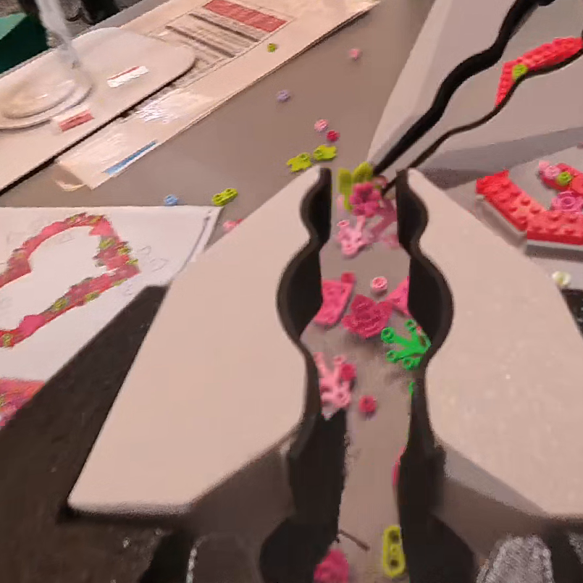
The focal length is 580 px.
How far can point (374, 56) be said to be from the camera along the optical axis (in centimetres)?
43.1

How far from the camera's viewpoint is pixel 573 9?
1.318 ft

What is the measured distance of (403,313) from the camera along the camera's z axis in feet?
0.893

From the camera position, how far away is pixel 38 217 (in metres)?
0.398

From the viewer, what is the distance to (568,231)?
0.261 meters

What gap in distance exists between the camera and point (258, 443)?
0.073 m

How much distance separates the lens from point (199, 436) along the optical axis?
7.5cm

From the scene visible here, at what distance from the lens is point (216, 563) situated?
0.205 ft

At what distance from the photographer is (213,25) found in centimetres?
52.8
